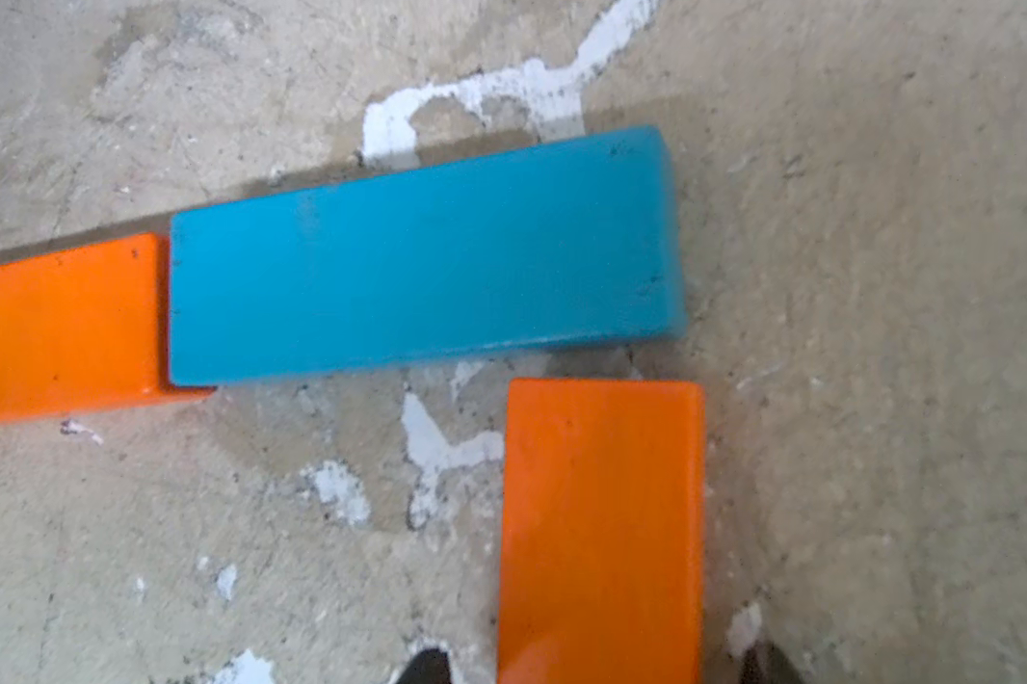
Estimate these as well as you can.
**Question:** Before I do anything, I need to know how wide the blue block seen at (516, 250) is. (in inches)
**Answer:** 1.1 inches

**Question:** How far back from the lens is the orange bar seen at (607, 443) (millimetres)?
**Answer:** 93 millimetres

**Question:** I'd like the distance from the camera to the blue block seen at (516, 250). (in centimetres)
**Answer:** 9.9 centimetres

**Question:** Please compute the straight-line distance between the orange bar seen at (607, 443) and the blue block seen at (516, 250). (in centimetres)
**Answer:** 3.0 centimetres

